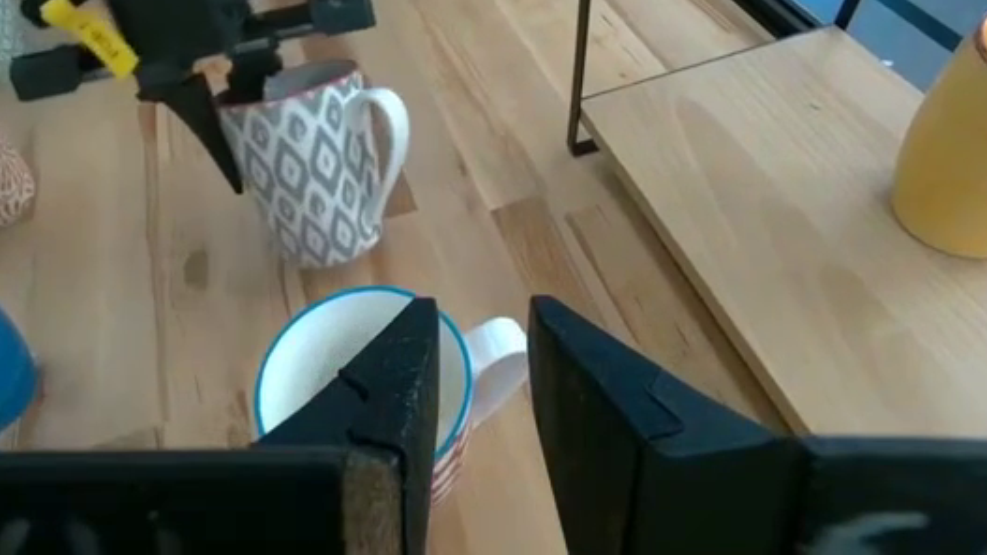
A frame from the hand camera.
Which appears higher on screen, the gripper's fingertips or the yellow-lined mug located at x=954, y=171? In the picture, the yellow-lined mug located at x=954, y=171 appears higher than the gripper's fingertips.
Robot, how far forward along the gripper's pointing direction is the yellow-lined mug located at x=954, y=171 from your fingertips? Still 0.167 m.
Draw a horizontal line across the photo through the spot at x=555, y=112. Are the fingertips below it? Yes.
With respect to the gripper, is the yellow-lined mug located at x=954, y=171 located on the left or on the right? The yellow-lined mug located at x=954, y=171? right.
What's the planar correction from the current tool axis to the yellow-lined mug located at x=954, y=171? It's 0.228 m to the right and 0.020 m down.
